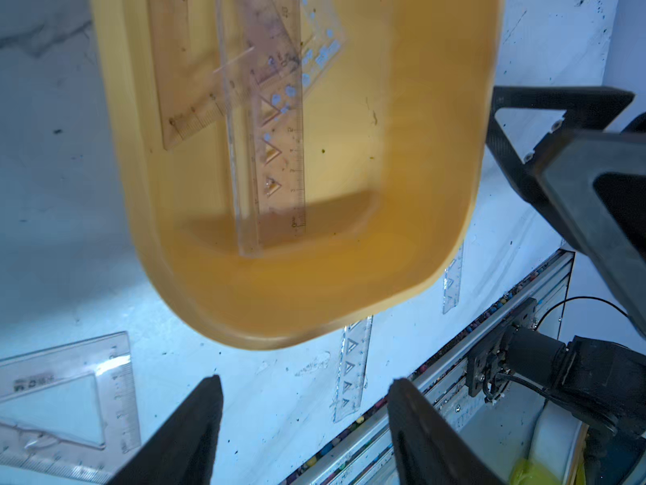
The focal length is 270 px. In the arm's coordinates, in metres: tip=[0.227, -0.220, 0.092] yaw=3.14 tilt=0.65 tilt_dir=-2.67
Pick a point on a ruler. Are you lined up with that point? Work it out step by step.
Ruler: pixel (53, 367)
Going straight down, the gripper lands at: (235, 310)
Error right in the image ~ -0.079 m
Error up in the image ~ -0.004 m
Image right, in the arm's axes = (cos(yaw), sin(yaw)) = (cos(3.14), sin(3.14)) = (-1.000, 0.002)
Image up, in the arm's axes = (-sin(yaw), cos(yaw)) = (-0.002, -1.000)
Move = error right * image right + error up * image up = -0.079 * (-1.000, 0.002) + (-0.004) * (-0.002, -1.000) = (0.079, 0.004) m
Target = tip + move = (0.227, -0.220) + (0.079, 0.004) = (0.306, -0.216) m
Distance to move = sqrt(0.079**2 + 0.004**2) = 0.079 m
Lined up (within 0.02 m)? 0.079 >= 0.02, so no
